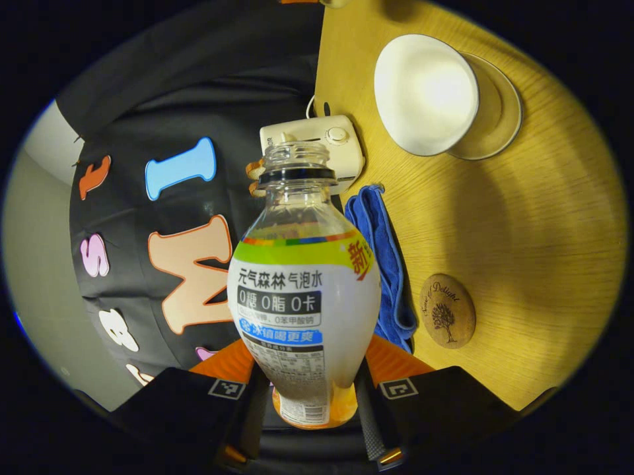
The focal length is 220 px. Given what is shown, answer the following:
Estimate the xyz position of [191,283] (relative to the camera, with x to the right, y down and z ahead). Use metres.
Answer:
(-0.369, 0.152, 0.529)

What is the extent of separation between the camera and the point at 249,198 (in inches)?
22.53

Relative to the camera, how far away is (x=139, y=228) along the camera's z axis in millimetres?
528

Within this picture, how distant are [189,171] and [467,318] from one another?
2.361ft

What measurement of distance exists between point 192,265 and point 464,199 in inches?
24.92

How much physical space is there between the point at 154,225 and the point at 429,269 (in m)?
0.73

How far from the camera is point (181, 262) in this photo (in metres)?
0.53

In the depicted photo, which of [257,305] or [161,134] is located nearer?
[257,305]

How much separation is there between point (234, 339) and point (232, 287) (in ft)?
2.04

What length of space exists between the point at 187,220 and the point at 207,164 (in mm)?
197

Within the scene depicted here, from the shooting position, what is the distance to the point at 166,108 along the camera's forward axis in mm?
443

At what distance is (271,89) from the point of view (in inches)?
20.59

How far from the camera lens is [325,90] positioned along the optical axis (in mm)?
380

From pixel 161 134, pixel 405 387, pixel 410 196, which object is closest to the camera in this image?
pixel 405 387

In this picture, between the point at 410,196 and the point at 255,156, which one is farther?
the point at 255,156

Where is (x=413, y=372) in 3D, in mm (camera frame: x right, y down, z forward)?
(43, 67, 68)

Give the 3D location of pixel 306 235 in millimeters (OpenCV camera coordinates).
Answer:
(-3, -1, 67)

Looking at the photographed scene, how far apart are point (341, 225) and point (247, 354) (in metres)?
0.09

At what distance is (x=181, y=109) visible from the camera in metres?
0.46

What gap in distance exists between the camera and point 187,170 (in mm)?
529

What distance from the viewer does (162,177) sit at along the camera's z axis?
0.52 m

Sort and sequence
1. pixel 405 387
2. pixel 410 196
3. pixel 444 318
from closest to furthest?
pixel 405 387
pixel 444 318
pixel 410 196

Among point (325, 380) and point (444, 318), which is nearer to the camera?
point (325, 380)
